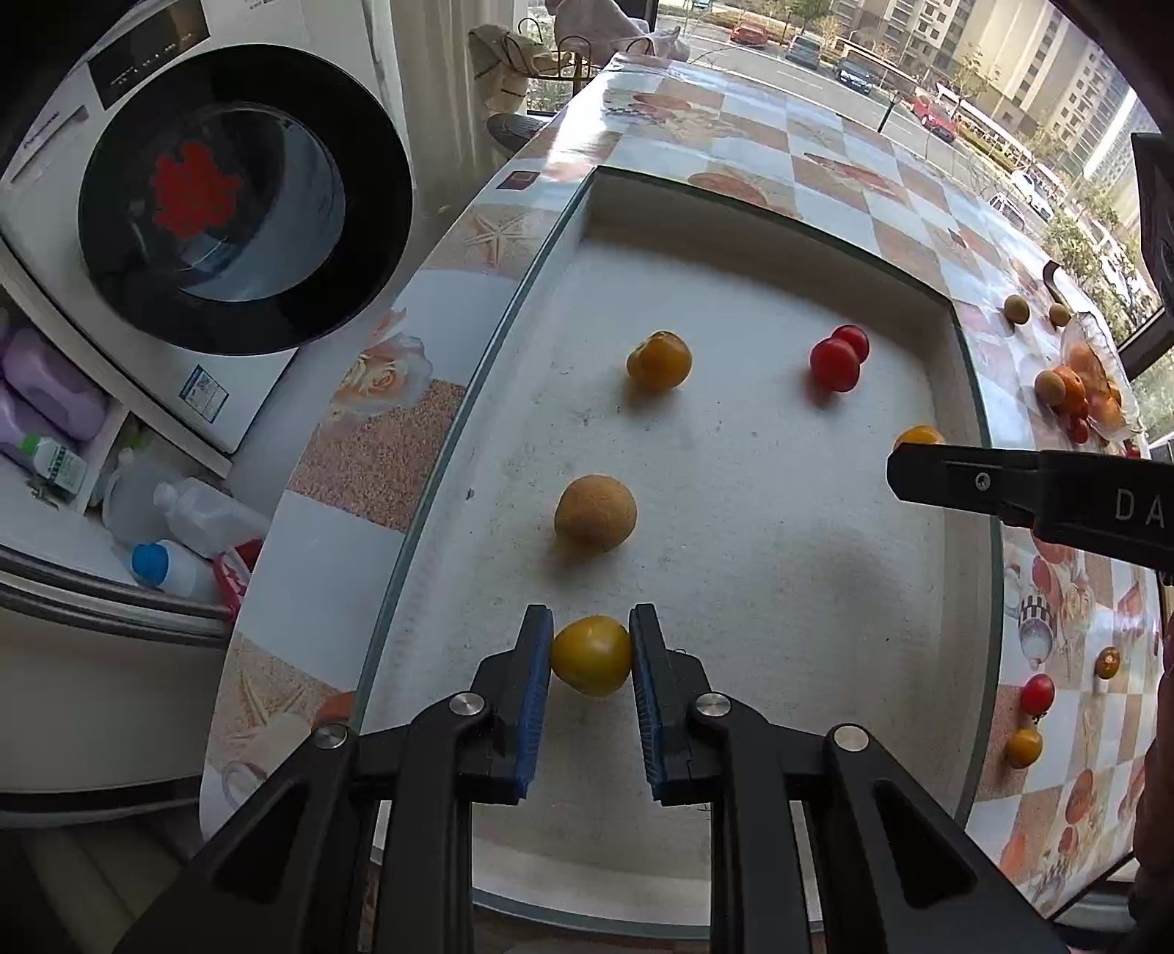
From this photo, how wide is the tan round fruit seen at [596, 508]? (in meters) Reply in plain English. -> Width-wise, the tan round fruit seen at [596, 508] comes in at 0.024 meters.
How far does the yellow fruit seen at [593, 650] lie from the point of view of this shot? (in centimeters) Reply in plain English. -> The yellow fruit seen at [593, 650] sits 10.8 centimeters from the camera.
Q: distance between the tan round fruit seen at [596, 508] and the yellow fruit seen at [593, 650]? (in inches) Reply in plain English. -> The distance from the tan round fruit seen at [596, 508] to the yellow fruit seen at [593, 650] is 1.7 inches.
